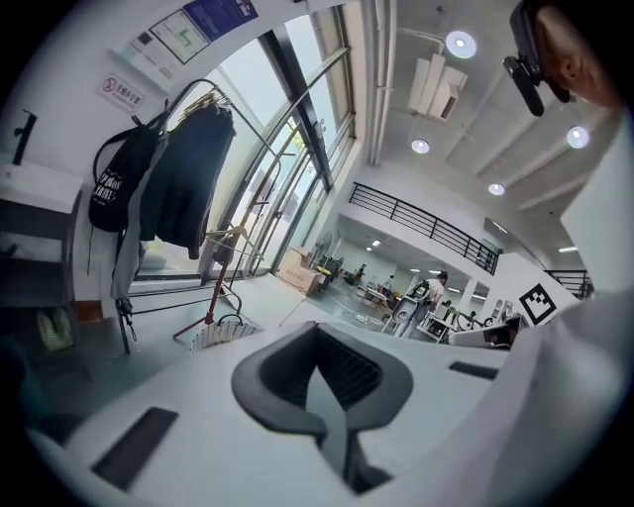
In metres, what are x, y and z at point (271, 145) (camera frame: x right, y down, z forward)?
(-0.525, -1.257, 1.554)

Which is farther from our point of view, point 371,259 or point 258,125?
point 371,259

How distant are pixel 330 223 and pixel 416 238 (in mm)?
2978

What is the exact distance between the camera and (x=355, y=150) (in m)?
3.912

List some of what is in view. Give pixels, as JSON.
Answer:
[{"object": "rack", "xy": [194, 82]}, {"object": "black bag", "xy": [113, 188]}]

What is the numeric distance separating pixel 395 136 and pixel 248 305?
6.759 m

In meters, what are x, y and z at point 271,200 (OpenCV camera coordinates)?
(-0.633, -0.707, 2.070)

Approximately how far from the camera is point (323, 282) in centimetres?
348.0

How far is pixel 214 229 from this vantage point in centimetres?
140.1

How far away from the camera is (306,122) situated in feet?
5.811

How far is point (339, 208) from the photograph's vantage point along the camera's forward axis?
4.639m

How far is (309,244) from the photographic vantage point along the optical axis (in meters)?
3.884

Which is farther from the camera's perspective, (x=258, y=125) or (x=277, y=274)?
(x=277, y=274)

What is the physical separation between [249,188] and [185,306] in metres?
1.373

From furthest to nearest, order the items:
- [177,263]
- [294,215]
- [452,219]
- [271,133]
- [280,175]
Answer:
1. [452,219]
2. [294,215]
3. [280,175]
4. [271,133]
5. [177,263]

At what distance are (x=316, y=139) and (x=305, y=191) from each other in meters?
1.011

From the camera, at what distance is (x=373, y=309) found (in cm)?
417.6

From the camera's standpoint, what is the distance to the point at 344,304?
134.58 inches
